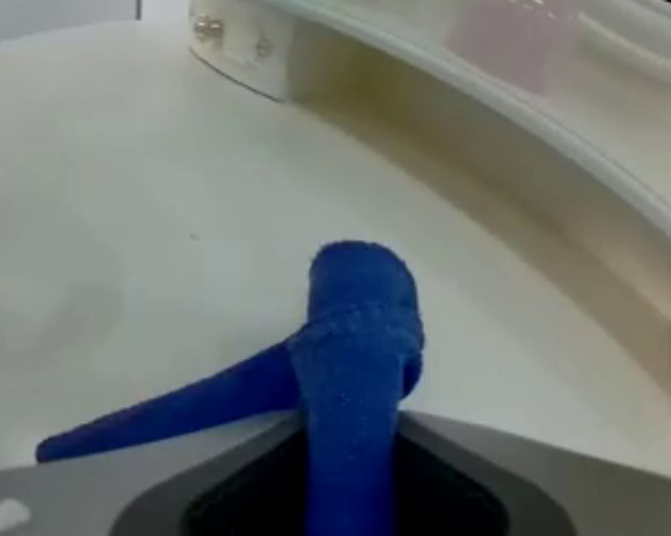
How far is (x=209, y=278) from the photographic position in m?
0.152

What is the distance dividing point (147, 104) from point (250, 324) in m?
0.204

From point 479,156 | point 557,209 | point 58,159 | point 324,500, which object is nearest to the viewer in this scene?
point 324,500

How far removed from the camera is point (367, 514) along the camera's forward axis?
79mm

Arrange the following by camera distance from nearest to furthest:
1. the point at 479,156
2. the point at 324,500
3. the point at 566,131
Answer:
the point at 324,500 → the point at 566,131 → the point at 479,156

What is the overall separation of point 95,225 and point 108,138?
8.2 centimetres

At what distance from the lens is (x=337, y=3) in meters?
0.226

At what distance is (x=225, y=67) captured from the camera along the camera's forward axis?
0.278 metres

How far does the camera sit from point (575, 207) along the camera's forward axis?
0.754ft

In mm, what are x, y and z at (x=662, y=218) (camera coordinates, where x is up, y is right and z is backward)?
(21, 156, -126)

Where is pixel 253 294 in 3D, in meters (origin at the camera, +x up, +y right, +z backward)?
(-0.012, -0.037, -0.153)

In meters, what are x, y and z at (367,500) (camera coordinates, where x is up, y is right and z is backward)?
(-0.059, 0.008, -0.080)

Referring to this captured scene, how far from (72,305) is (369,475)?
0.428 feet

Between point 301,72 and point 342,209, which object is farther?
point 301,72

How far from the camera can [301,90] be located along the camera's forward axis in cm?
27.4

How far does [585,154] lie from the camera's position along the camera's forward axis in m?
0.142

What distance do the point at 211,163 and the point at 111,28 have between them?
1.086ft

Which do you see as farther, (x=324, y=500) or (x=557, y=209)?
(x=557, y=209)

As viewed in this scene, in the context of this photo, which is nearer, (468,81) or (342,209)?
(468,81)

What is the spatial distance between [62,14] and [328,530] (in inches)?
41.43

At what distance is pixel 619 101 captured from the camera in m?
0.190

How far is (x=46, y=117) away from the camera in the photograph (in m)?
0.196

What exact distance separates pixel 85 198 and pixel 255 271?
10.3 cm
